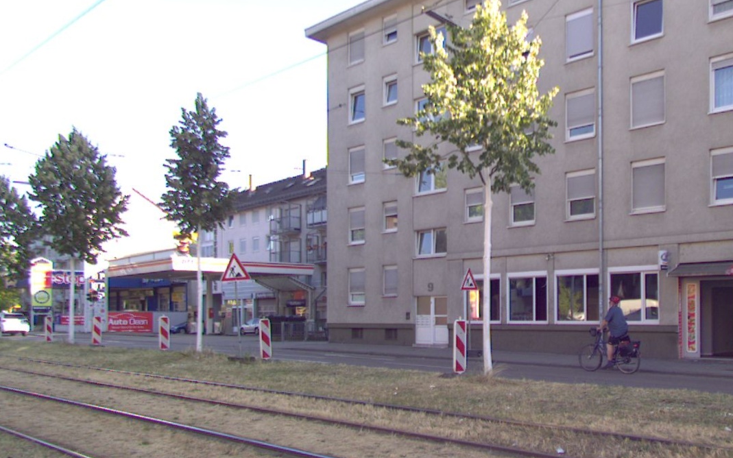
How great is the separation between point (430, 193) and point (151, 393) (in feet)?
57.2

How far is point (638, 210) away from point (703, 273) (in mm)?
3347

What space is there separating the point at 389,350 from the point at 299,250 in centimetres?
3481

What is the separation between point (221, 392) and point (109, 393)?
2.07 m

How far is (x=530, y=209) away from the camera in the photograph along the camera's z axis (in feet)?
90.6

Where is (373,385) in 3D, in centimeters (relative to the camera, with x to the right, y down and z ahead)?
(14, 293, 1307)

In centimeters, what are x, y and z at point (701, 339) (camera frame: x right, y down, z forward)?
(1010, 318, 1928)

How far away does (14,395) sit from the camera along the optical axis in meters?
13.3

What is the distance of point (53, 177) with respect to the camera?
27.7m

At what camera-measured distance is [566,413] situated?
9.01 metres

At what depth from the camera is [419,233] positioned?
29004 mm

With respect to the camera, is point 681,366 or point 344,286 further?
point 344,286

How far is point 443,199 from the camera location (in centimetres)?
2768

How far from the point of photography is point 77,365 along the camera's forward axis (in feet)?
69.7

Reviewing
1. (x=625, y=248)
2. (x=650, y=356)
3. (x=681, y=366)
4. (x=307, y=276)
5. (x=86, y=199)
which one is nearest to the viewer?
(x=650, y=356)

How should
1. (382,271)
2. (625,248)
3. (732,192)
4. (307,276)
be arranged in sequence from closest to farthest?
(625,248) < (732,192) < (382,271) < (307,276)

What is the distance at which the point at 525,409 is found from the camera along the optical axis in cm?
947

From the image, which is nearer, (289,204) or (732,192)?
(732,192)

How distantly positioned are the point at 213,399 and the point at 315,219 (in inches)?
1820

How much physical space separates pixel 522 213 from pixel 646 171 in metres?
6.74

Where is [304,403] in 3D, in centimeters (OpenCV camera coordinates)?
(-101, 279, 1134)

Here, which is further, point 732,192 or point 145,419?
point 732,192

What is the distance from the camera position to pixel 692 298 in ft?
64.2
